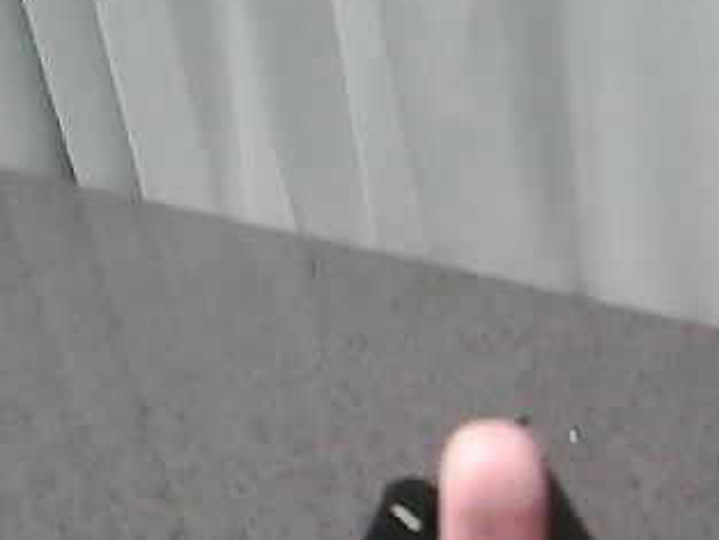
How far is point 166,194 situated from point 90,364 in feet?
0.962

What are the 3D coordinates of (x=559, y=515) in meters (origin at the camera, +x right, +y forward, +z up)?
(0.018, 0.101, -0.022)

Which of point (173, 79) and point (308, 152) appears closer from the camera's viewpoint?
point (308, 152)

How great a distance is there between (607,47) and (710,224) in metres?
0.121

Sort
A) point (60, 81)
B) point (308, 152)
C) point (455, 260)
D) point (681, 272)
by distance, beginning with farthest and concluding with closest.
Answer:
point (60, 81), point (308, 152), point (455, 260), point (681, 272)

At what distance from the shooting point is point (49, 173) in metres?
1.156

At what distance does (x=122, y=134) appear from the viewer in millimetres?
1055

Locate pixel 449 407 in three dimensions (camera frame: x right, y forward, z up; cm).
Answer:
(5.2, 65.0, -7.9)

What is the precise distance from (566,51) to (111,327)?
37.7 centimetres

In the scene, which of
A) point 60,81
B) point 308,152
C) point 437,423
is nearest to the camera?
point 437,423

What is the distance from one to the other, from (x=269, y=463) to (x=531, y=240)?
0.242m

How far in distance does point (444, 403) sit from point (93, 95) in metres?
0.538

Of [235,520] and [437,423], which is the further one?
[437,423]

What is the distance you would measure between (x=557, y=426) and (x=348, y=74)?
1.028 ft

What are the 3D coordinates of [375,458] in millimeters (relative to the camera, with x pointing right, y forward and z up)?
(9, 620, -103)

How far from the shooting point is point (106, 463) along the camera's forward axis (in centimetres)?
66.4

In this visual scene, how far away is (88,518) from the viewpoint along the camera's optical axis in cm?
62.0

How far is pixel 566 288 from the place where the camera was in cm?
75.5

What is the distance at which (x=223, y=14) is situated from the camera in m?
0.890

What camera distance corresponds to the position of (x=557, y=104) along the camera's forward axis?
695 millimetres

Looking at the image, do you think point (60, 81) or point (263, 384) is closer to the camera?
point (263, 384)

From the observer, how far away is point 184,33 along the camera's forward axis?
923 mm

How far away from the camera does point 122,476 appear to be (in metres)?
0.648
